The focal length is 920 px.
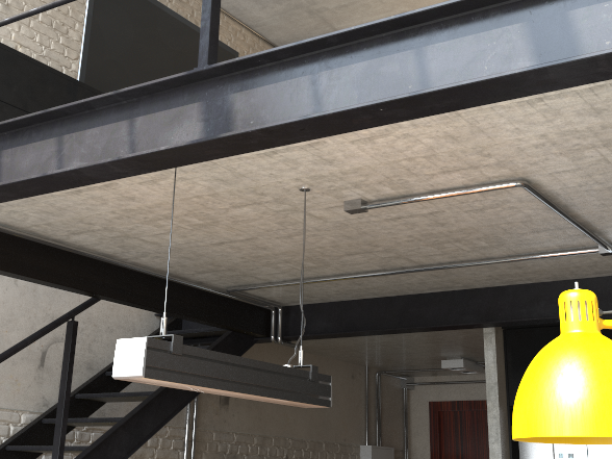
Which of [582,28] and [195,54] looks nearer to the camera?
[582,28]

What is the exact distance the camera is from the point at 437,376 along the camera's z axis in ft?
33.1

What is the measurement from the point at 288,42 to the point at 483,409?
14.0 feet

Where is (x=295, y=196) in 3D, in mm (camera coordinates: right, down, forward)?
(-46, -142, 3888)

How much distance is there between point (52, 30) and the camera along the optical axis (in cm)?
631

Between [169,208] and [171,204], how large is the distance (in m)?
0.07

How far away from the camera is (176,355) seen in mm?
2906

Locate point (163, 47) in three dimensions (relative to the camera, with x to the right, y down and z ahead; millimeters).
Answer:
(-817, -1043, 5201)

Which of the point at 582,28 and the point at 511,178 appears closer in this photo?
the point at 582,28

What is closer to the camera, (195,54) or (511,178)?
(511,178)

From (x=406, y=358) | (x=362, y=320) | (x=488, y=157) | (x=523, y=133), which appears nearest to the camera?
(x=523, y=133)

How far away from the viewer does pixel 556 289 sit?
5.36 meters

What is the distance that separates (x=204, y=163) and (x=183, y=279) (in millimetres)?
2177

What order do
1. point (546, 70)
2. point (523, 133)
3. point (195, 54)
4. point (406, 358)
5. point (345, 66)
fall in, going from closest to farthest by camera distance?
point (546, 70) → point (345, 66) → point (523, 133) → point (195, 54) → point (406, 358)

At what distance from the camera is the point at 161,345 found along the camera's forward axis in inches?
112

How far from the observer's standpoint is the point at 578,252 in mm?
4605

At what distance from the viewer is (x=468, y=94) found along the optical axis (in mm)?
2268

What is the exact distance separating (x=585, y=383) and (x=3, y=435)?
504 cm

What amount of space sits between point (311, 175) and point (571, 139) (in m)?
1.00

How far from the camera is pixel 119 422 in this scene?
5.21 metres

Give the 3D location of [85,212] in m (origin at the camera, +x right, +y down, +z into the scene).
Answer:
(-1.01, -0.08, 4.21)

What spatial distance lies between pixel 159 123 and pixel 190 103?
128 millimetres

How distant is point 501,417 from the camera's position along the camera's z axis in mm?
6453
